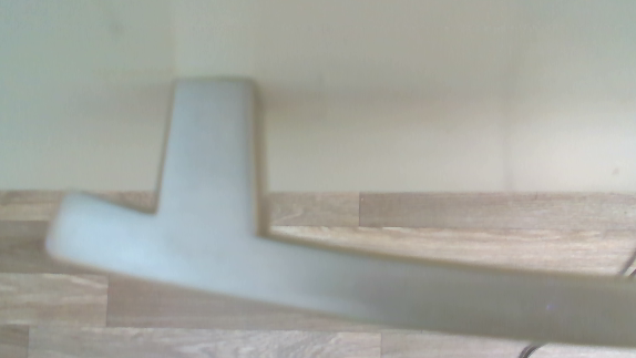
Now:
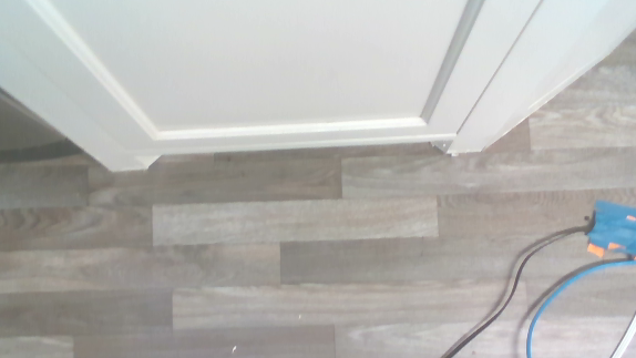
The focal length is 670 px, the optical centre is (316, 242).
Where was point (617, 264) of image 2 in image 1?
out of view
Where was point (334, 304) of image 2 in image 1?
[422, 254]
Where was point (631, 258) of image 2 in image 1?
out of view
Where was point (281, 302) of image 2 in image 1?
[358, 248]
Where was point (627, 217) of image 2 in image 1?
out of view
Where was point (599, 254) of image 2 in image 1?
out of view
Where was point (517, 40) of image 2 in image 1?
out of view
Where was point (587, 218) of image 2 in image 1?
out of view
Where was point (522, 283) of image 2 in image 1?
out of view
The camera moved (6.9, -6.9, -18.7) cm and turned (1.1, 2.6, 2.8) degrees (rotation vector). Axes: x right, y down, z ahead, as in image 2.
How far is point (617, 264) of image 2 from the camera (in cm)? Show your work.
Match in image 1: out of view, so can't triangulate
Depth by eye ≈ 103.8 cm
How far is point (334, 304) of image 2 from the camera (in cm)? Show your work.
Match in image 1: (422, 254)
Lens distortion: small
Corrected for the turn = (422, 254) rotated by (-1.1, -2.6, -2.8) degrees = (392, 262)
Disparity in x = 392 − 334 = 58 px
Pixels from centre = 392 − 316 = 76 px
Depth = (focal length × move right − pixels from centre × move ahead) / disparity = (670 × 6.9 − 76 × (-18.7)) / 58 = (4623 − (-1421.2)) / 58 = 6044.2 / 58 = 104.2 cm
